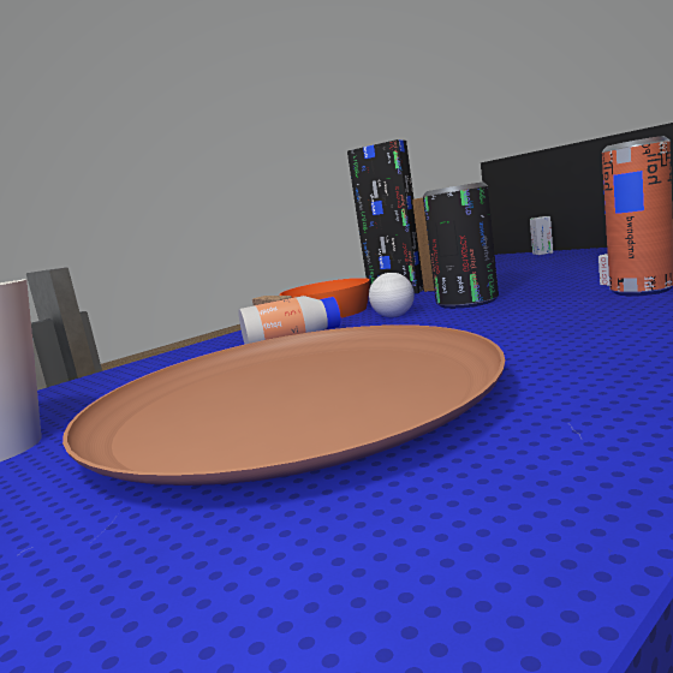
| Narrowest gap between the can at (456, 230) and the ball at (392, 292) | 26 millimeters |
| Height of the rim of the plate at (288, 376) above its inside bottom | 14 millimeters |
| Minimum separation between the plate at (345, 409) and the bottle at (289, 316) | 30 millimeters |
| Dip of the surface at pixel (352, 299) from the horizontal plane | 76° |
